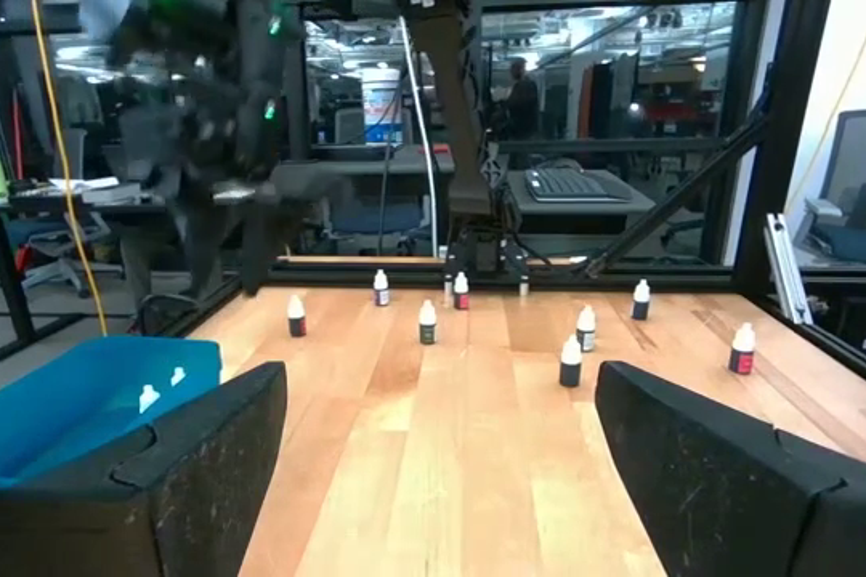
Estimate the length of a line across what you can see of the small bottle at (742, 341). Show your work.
Physical size: about 4.9 cm
Opposite edges: (740, 374), (744, 324)
Size in pixels = sqrt((744 - 740)^2 + (374 - 324)^2) = 50 px
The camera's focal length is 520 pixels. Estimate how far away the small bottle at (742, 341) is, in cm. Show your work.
Distance = focal length * physical size / size in pixels = 520 * 4.9 / 50 = 51.0 cm
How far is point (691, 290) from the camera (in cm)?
72.6
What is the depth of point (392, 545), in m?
0.311
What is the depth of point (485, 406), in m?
0.458
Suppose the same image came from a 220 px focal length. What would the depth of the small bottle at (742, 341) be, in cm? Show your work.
Distance = focal length * physical size / size in pixels = 220 * 4.9 / 50 = 21.6 cm
